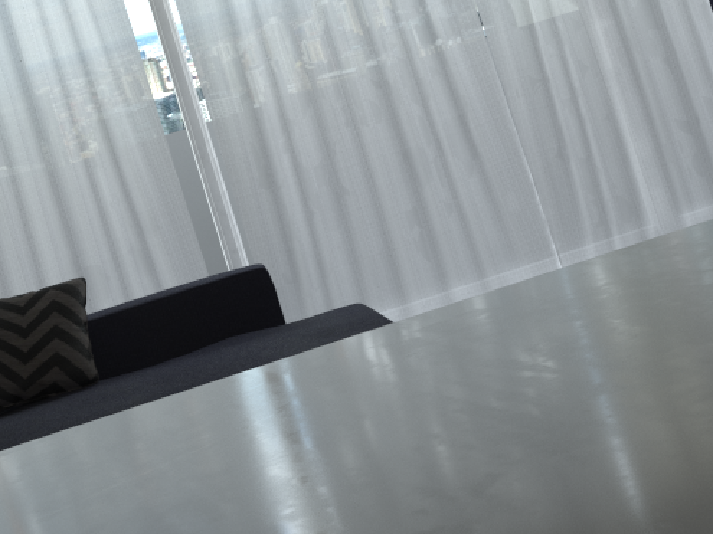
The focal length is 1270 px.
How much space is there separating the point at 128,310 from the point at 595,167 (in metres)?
1.92

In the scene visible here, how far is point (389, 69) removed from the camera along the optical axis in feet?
16.0

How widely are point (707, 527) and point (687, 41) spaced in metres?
4.99

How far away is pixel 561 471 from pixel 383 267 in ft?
14.9

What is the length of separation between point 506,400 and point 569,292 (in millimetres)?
173

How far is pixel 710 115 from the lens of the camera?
508 cm

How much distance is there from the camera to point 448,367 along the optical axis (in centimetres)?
54

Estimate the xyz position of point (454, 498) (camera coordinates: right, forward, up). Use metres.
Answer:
(0.03, 0.37, -0.06)

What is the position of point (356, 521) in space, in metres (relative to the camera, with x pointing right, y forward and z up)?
(0.00, 0.38, -0.07)

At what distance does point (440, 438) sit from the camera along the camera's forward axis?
438 millimetres

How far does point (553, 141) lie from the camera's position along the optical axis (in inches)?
195

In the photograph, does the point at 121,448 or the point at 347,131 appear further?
the point at 347,131

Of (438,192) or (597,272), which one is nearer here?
(597,272)

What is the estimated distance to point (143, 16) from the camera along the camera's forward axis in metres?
4.85

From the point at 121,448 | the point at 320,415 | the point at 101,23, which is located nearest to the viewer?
the point at 320,415

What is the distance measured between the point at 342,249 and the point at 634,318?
14.3 ft

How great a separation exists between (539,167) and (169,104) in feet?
4.77

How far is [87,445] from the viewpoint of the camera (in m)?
0.61

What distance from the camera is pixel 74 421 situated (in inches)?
136

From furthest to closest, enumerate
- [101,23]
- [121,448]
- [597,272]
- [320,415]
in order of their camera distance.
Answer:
[101,23]
[597,272]
[121,448]
[320,415]

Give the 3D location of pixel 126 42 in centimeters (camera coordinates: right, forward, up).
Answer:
(-88, 474, 84)

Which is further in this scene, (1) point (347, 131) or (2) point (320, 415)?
(1) point (347, 131)

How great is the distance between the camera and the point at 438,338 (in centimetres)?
61
